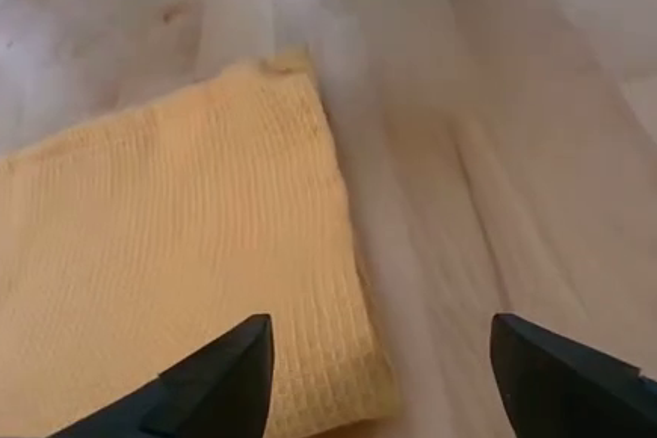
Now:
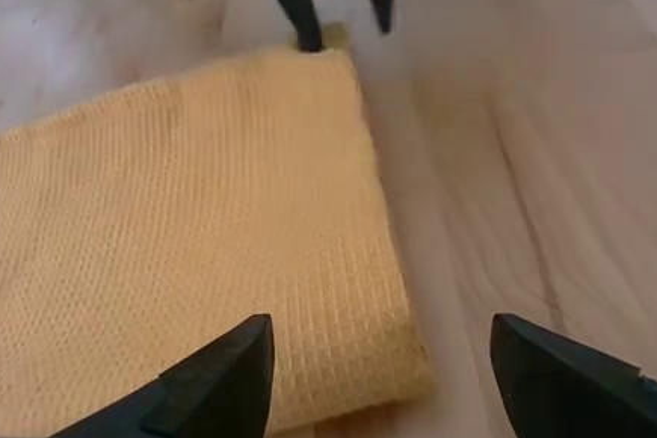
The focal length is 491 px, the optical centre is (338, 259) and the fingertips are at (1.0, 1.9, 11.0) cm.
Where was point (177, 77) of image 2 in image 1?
[153, 105]
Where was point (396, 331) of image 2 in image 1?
[360, 360]
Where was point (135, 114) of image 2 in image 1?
[113, 142]
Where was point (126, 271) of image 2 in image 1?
[108, 297]
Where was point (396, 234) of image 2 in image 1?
[362, 262]
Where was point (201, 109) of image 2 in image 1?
[177, 136]
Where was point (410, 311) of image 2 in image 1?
[372, 341]
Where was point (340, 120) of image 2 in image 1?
[307, 146]
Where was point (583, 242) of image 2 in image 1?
[536, 257]
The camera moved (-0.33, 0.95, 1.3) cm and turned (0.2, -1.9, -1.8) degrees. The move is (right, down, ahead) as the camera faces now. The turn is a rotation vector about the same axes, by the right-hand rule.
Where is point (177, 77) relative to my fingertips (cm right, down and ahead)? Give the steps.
Same point in image 1: (153, 105)
Lens distortion: small
With the camera's turn undone = (153, 105) rotated by (-0.2, 1.9, 1.8) degrees = (176, 103)
Parallax in y = 103 - 77 = 26 px
Pixels from centre = 103 - 259 = -156 px
Depth = (focal length * move down - pixels from centre * move ahead) / parallax = (491 * 0.95 - (-156) * 1.3) / 26 = (466.45 - (-202.8)) / 26 = 669.25 / 26 = 25.7 cm
Right of the camera = (x - centre x) * depth / focal length = (177 - 338) * 25.7 / 491 = -8.4 cm
Down from the camera = (y - centre y) * depth / focal length = (77 - 259) * 25.7 / 491 = -9.5 cm
Offset = (right, down, depth) - fingertips = (-8.4, -9.5, 25.7) - (1.0, 1.9, 11.0) = (-9.4, -11.4, 14.7) cm
Between the fingers? no
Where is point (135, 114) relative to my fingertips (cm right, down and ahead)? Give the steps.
Same point in image 1: (113, 142)
Lens distortion: small
With the camera's turn undone = (113, 142) rotated by (-0.2, 1.9, 1.8) degrees = (136, 139)
Parallax in y = 139 - 114 = 25 px
Pixels from centre = 139 - 259 = -120 px
Depth = (focal length * move down - pixels from centre * move ahead) / parallax = (491 * 0.95 - (-120) * 1.3) / 25 = (466.45 - (-156)) / 25 = 622.45 / 25 = 24.9 cm
Right of the camera ~ -10.4 cm
Down from the camera ~ -7.5 cm
Offset = (right, down, depth) - fingertips = (-10.4, -7.5, 24.9) - (1.0, 1.9, 11.0) = (-11.4, -9.4, 13.9) cm
Between the fingers? no
